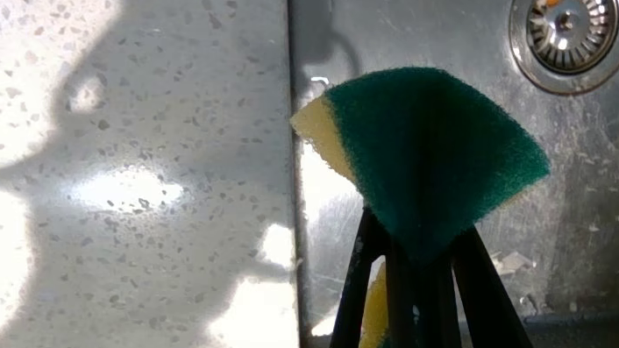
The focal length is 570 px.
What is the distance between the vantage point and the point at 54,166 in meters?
0.232

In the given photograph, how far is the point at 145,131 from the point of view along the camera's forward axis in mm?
234

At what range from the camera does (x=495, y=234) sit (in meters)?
0.495

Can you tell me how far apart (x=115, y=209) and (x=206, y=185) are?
0.037 m

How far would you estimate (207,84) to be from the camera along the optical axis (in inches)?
9.19

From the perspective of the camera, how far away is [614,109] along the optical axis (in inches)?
19.24

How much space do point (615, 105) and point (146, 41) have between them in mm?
422

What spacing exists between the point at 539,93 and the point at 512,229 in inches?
4.74

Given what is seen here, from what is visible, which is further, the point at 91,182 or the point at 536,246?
the point at 536,246

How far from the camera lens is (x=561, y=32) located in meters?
0.476

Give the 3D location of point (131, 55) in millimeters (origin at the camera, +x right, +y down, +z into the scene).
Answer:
(-66, -44, 229)

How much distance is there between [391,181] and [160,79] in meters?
0.151

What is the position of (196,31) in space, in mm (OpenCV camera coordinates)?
(-42, -54, 230)

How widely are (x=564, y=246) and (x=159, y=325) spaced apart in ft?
1.290

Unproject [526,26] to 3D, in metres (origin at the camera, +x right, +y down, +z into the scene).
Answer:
(0.182, -0.122, 0.473)

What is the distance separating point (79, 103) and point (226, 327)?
0.108 meters

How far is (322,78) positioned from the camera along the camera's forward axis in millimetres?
465

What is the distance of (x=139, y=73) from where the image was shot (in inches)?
9.06

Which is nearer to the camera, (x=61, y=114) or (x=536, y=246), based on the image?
(x=61, y=114)

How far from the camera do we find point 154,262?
242 mm

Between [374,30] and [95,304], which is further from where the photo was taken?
[374,30]
